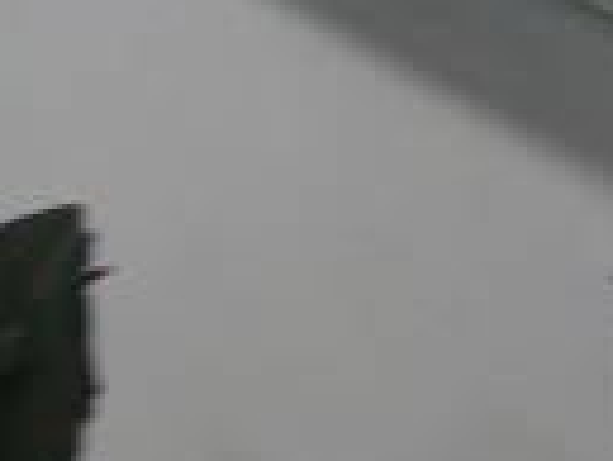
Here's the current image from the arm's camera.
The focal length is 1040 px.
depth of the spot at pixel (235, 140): 21 cm
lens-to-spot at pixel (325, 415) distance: 18 cm
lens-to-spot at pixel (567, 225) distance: 20 cm
